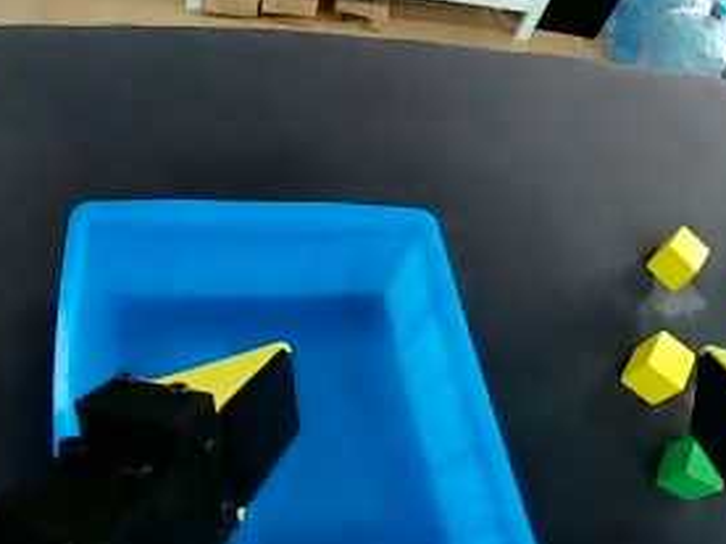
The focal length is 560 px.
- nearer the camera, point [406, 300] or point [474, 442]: Point [474, 442]
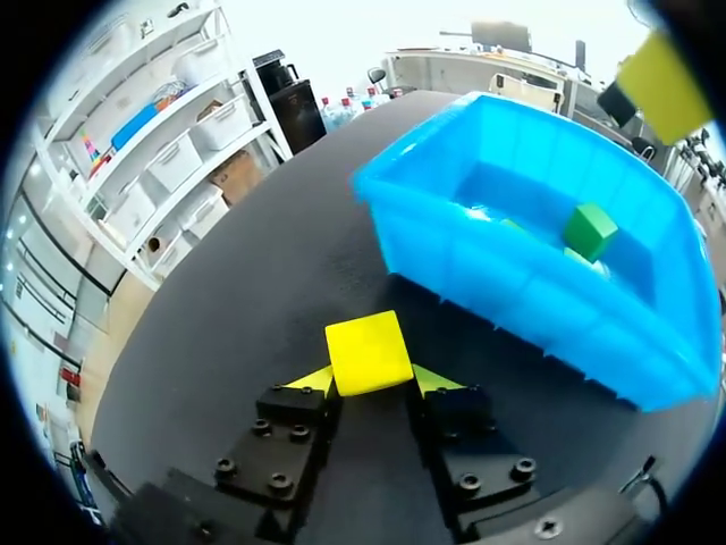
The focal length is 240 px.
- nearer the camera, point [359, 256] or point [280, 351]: Point [280, 351]
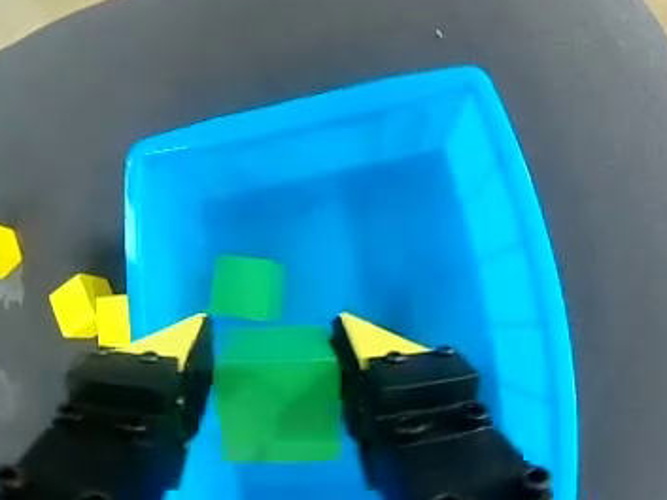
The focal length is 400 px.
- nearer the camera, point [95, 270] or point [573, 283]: Point [573, 283]
